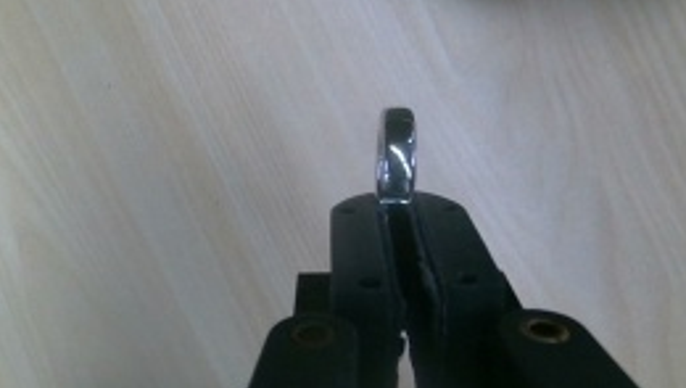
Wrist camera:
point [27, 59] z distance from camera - 19.6 centimeters
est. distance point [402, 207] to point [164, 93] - 12.0 centimeters
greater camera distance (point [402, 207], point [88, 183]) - point [88, 183]
